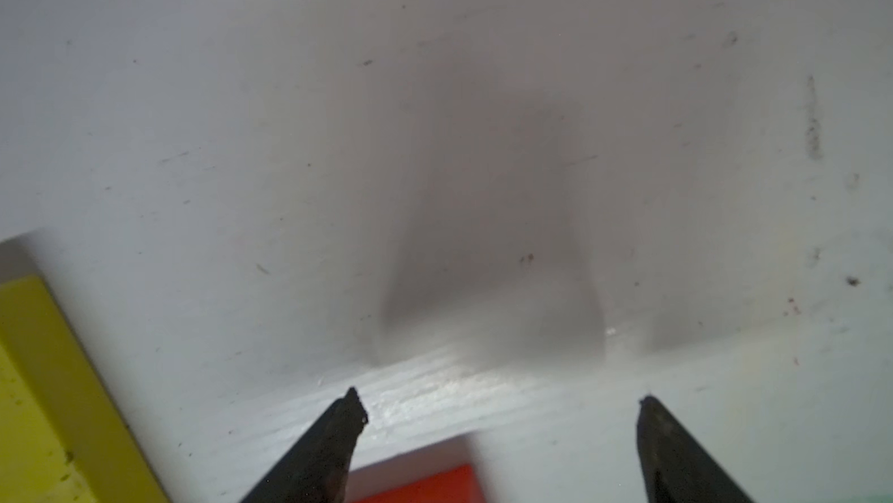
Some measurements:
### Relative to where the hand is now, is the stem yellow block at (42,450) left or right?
left

